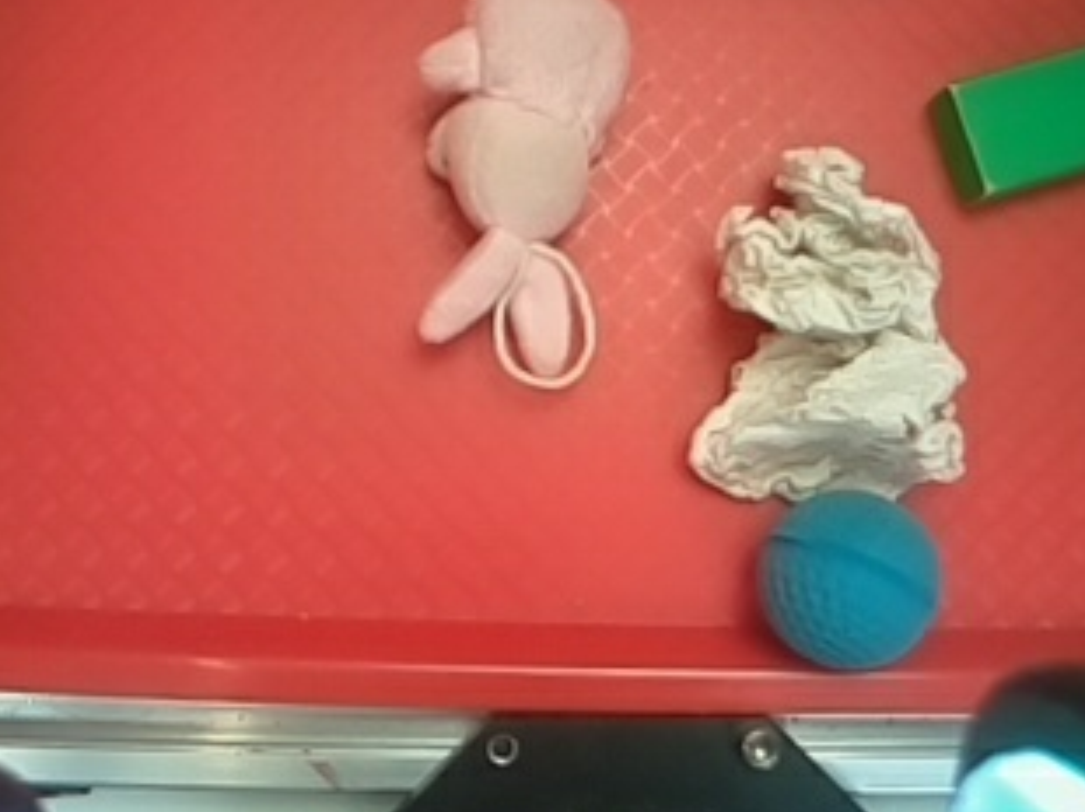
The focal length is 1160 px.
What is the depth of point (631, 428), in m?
0.286
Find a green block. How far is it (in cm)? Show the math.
Position in the image: (1062, 113)
Edge pixels: (1048, 58), (1083, 176)
Size in the image = √((1083 - 1048)² + (176 - 58)²) = 123 px
Actual size ≈ 3.1 cm
Depth = focal length × actual size / size in the image = 1160 × 3.1 / 123 = 29.2 cm
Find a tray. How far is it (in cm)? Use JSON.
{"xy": [99, 43], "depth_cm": 28.9}
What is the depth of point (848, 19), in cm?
29.7
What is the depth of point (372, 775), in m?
0.282
